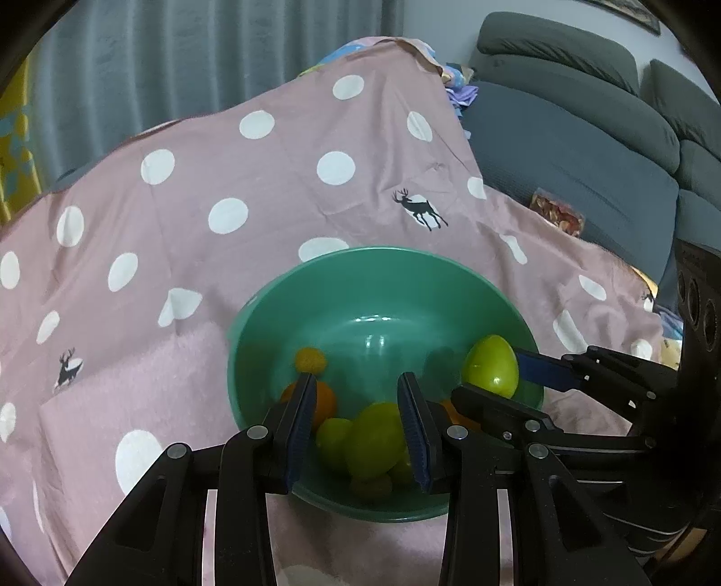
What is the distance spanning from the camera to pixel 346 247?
14.57 inches

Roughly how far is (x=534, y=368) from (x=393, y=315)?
0.481 ft

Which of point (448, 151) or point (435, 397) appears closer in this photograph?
point (435, 397)

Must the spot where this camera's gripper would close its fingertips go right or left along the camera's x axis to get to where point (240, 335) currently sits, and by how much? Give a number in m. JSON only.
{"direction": "left", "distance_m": 0.076}

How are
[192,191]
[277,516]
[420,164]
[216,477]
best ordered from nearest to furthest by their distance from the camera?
[216,477]
[277,516]
[192,191]
[420,164]

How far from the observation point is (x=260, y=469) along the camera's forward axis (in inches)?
2.58

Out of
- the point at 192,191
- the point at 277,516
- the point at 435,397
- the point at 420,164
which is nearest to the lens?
the point at 277,516

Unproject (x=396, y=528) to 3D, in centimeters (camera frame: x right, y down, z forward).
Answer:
(2.6, 15.0, 14.4)

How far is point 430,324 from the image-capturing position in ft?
0.847

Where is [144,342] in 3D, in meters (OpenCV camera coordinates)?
(-0.223, 0.036, 0.225)

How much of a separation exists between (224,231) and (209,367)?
0.844 feet

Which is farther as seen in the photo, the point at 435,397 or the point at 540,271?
the point at 540,271

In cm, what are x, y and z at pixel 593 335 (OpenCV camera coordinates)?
(33.1, 3.9, 28.6)

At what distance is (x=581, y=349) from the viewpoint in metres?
0.260

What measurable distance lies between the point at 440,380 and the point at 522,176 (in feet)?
1.638

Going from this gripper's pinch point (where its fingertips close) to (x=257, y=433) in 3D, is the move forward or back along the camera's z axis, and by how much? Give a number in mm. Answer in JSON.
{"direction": "back", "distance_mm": 55}

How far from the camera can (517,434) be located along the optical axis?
0.311 feet

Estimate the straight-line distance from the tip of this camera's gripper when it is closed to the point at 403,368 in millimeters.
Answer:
120

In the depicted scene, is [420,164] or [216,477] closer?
[216,477]

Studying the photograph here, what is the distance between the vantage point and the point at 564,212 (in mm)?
406

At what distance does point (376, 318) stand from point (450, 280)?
0.078m

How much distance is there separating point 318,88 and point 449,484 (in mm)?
620

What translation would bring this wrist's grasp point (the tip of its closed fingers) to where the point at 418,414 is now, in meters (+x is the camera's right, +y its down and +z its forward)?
(0.021, 0.001, -0.043)

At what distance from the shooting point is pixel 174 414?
0.188 meters

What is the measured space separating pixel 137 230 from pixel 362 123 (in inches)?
17.24

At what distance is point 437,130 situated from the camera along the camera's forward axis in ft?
1.504

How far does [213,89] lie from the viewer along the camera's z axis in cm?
57.8
